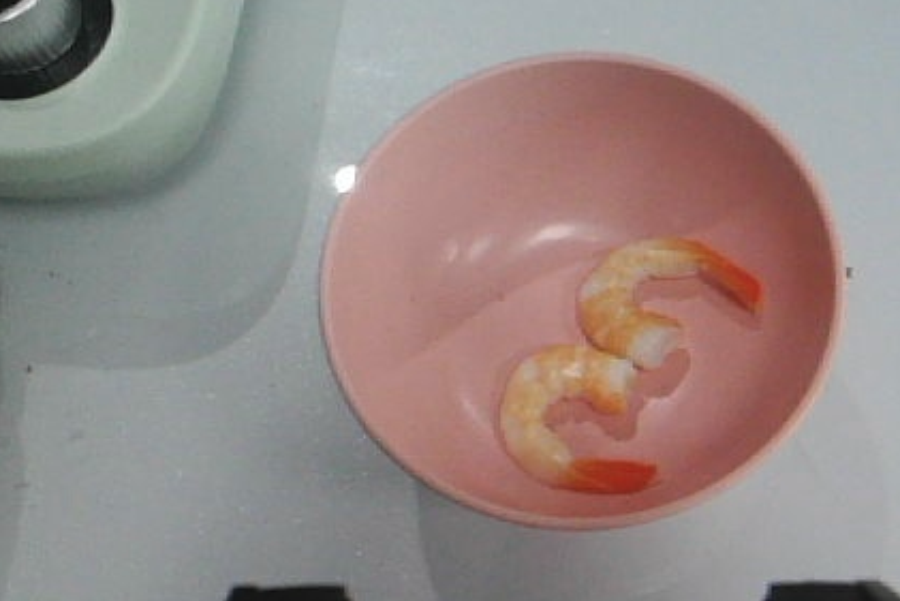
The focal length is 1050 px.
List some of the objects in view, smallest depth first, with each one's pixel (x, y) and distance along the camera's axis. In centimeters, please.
cooked shrimp: [552, 375], 31.4 cm
cooked shrimp: [610, 315], 32.0 cm
pink bowl: [460, 247], 32.1 cm

